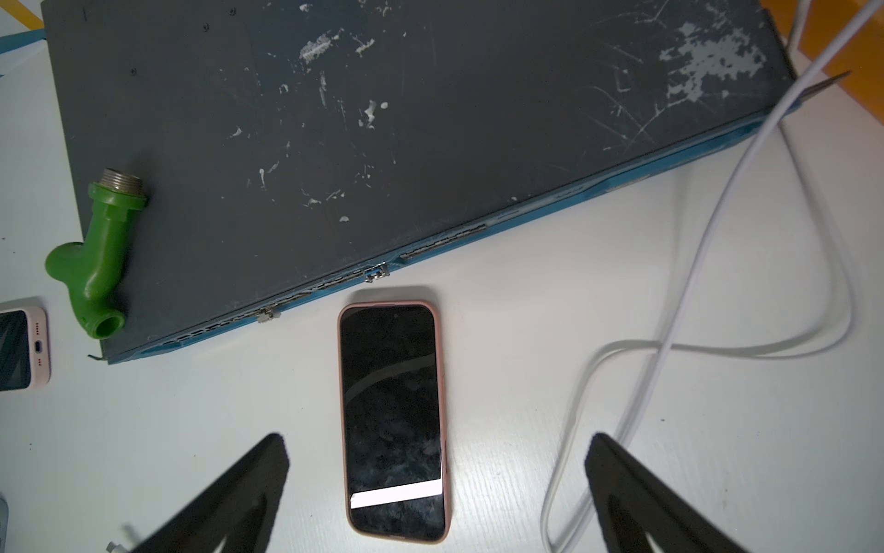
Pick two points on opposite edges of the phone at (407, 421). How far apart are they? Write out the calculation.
Physical span ≈ 7.5 cm
Edges: (342, 425), (444, 420)
Apparent span = √((444 − 342)² + (425 − 420)²) = 102 px
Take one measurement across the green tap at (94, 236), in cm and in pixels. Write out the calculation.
Physical span ≈ 9.8 cm
Edges: (79, 322), (107, 169)
Apparent span = √((107 − 79)² + (322 − 169)²) = 156 px
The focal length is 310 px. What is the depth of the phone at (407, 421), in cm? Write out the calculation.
Distance from the camera = focal length × physical span ÷ apparent span = 310 × 7.5 ÷ 102 = 22.8 cm
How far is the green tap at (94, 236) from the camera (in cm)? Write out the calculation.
Distance from the camera = focal length × physical span ÷ apparent span = 310 × 9.8 ÷ 156 = 19.5 cm
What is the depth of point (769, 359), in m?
0.17
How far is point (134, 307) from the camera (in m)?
0.22
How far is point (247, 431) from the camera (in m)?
0.25
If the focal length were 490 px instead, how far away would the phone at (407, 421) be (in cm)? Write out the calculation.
Distance from the camera = focal length × physical span ÷ apparent span = 490 × 7.5 ÷ 102 = 36.0 cm
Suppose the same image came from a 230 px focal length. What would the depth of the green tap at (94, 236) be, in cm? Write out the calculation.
Distance from the camera = focal length × physical span ÷ apparent span = 230 × 9.8 ÷ 156 = 14.4 cm
